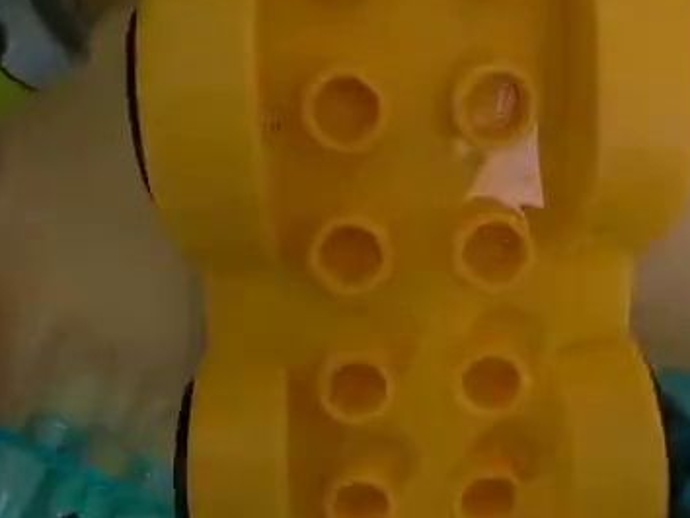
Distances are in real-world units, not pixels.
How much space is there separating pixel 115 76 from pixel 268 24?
3.6 centimetres

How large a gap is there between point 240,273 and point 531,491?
0.043 metres

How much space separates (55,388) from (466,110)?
0.078 metres

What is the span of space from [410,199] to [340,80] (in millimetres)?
15

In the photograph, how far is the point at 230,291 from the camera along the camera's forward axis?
88mm

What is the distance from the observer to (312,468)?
89 millimetres

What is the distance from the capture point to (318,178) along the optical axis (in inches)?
3.23

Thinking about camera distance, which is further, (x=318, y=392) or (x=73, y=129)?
(x=73, y=129)

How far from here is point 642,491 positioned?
8.4cm

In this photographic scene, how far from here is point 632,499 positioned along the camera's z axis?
84 mm

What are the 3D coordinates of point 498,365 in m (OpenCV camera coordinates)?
(0.018, 0.012, 0.087)

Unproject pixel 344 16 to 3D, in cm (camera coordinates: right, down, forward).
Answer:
(0.0, -2.5, 7.8)

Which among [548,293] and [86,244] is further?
[86,244]

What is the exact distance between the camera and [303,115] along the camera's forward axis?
77 millimetres

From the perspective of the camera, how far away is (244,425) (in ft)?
0.281

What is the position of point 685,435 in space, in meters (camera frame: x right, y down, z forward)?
(0.047, 0.024, 0.102)

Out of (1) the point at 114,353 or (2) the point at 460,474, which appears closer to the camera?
(2) the point at 460,474

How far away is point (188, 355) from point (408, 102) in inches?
2.24

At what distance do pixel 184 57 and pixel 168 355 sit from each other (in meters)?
0.055

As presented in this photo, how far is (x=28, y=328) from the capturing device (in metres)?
0.116

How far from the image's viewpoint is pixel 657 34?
0.072 metres
